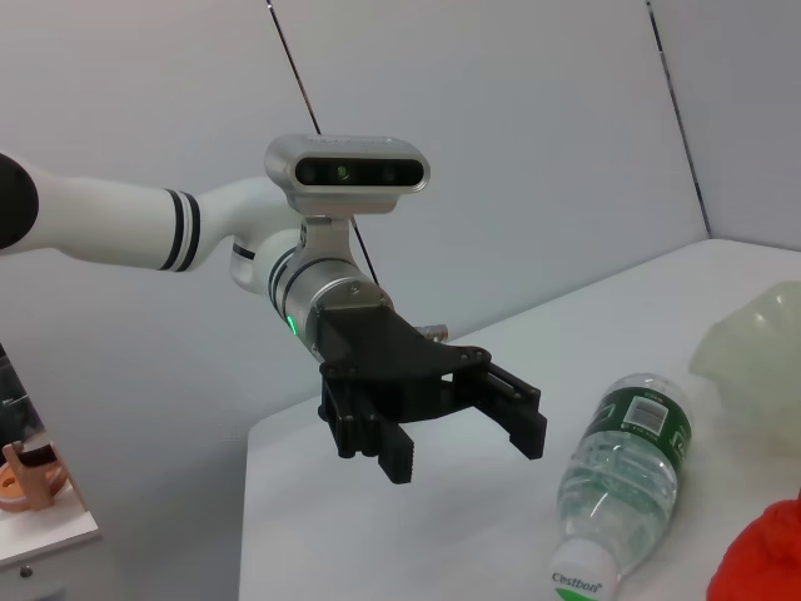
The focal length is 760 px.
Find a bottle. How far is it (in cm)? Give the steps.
Location: (620, 476)
Opposite edges: (564, 473), (675, 507)
Apparent span = sqrt((675 - 564)^2 + (507 - 473)^2) = 116 px
Real span: about 6.1 cm
Distance from the camera = focal length * real span / apparent span = 760 * 6.1 / 116 = 40.0 cm
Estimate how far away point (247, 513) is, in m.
0.649
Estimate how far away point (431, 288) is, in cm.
90.1
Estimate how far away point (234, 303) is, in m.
0.864
